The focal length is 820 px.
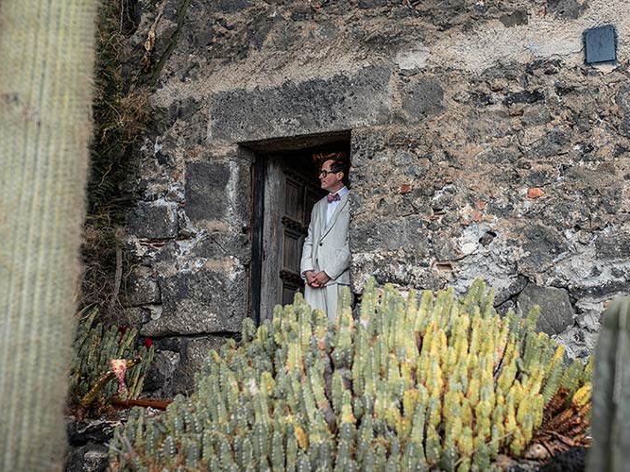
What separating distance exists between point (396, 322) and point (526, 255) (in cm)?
181

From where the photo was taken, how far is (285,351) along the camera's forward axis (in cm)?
301

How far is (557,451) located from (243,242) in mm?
2987

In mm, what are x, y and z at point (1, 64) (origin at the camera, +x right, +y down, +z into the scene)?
(-965, -528, 2538)

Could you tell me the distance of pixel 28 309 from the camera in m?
2.40

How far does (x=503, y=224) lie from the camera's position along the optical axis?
4.60 metres

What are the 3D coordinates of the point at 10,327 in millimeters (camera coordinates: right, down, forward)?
(-875, 262, 2372)

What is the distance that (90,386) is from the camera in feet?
15.2

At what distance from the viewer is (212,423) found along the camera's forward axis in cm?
283

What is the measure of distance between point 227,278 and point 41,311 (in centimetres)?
282

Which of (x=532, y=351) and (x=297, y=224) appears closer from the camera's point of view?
(x=532, y=351)

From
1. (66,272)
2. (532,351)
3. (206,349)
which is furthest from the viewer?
(206,349)

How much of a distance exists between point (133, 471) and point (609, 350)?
171 cm

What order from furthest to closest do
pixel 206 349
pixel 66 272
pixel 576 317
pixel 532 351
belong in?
1. pixel 206 349
2. pixel 576 317
3. pixel 532 351
4. pixel 66 272

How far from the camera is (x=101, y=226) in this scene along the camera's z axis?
17.8ft

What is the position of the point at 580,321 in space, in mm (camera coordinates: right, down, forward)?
(1421, 458, 4399)

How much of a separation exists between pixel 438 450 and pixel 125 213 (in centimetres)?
346

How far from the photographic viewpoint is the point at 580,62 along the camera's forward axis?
4633 mm

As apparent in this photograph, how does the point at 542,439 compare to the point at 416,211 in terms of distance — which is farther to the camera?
the point at 416,211

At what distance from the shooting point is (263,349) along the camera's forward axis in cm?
317

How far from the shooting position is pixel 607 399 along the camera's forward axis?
6.56 ft

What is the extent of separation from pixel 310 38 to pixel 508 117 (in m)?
1.37
